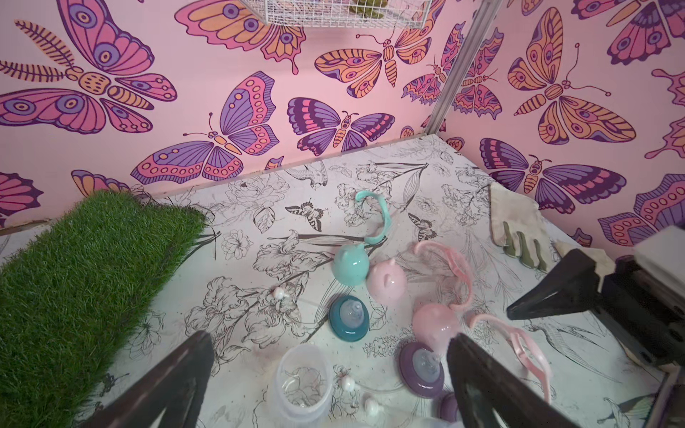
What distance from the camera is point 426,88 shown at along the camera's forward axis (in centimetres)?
74.2

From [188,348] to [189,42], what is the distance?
472mm

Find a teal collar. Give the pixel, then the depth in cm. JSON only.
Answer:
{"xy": [348, 316], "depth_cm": 36.8}

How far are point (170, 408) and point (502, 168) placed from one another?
899 mm

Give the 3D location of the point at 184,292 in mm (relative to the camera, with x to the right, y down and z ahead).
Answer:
(-235, 125, 386)

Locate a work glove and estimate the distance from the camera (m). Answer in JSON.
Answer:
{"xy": [515, 222], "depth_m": 0.599}

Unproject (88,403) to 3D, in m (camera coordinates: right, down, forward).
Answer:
(-0.289, 0.218, 0.286)

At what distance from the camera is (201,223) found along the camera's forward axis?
43.0cm

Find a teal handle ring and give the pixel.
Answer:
(387,218)

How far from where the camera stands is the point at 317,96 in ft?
1.872

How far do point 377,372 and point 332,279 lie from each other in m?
0.151

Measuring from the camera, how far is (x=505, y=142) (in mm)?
716

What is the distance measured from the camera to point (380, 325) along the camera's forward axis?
0.397m

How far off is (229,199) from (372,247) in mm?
322

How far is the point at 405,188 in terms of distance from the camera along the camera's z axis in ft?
2.103

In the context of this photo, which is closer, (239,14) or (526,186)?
(239,14)

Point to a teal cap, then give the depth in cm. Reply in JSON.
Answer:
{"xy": [350, 265], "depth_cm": 41.4}

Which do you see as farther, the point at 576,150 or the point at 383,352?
the point at 576,150

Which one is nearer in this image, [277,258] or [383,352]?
[383,352]

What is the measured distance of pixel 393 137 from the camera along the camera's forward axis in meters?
0.803

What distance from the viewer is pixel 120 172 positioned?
18.11 inches
